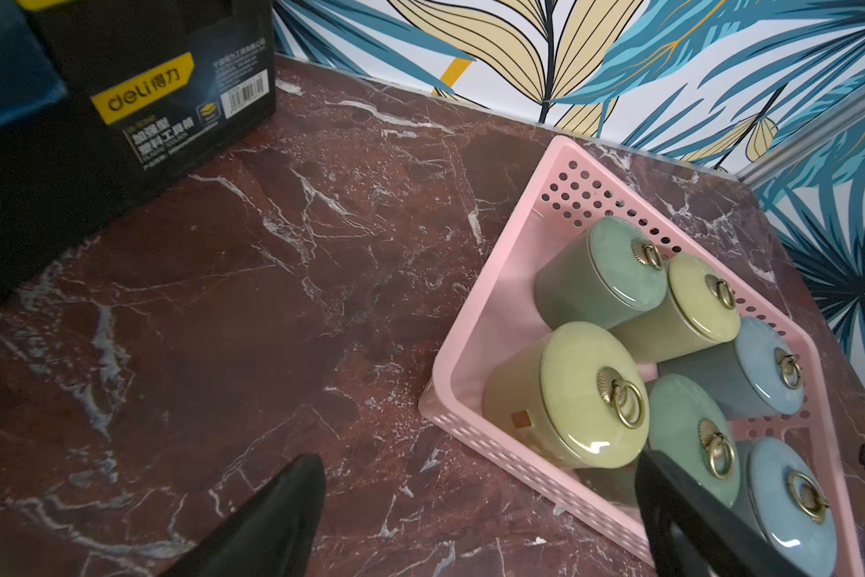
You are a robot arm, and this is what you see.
Q1. Estimate depth: the blue canister located at (748, 373). Answer in inches.
A1. 11.0 inches

Q2. Which way to the blue canister located at (748, 373) from the tool tip, left or right?
A2. right

